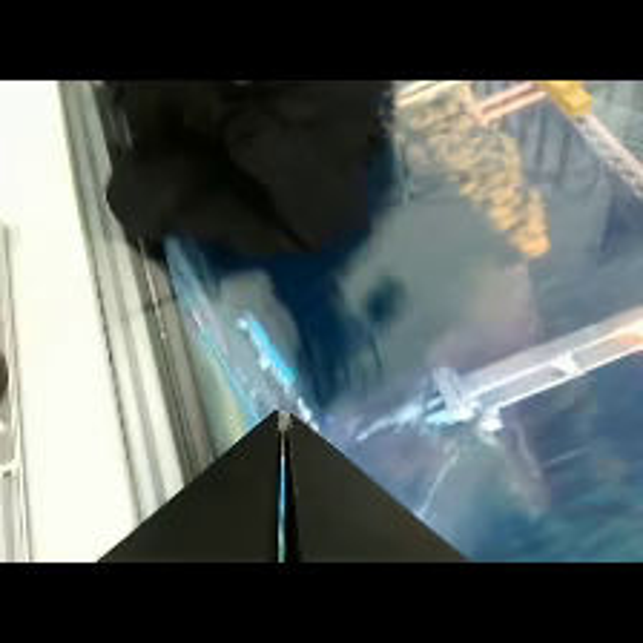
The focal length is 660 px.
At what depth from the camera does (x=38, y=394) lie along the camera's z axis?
587 millimetres

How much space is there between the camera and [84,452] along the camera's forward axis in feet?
1.775

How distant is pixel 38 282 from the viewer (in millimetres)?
669

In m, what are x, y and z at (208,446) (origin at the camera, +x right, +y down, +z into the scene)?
(-0.055, 0.070, 0.510)

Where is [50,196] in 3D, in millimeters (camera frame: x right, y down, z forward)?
(-258, -181, 743)

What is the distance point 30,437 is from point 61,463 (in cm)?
4.3

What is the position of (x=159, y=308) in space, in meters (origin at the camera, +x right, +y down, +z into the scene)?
(-0.110, -0.044, 0.606)

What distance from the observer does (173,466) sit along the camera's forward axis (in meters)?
0.513

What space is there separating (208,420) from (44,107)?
0.554 m

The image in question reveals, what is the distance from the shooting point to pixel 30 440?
559mm

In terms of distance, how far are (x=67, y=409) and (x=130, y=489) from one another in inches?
4.21

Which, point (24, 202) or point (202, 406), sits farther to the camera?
point (24, 202)

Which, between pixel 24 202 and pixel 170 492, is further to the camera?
pixel 24 202

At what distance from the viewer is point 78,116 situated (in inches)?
32.28

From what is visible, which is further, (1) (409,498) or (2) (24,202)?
(2) (24,202)

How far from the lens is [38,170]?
77.6cm

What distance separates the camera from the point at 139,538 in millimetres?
144

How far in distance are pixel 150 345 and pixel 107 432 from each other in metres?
0.087

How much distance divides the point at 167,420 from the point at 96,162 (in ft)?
1.220

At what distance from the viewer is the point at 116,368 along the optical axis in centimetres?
58.1
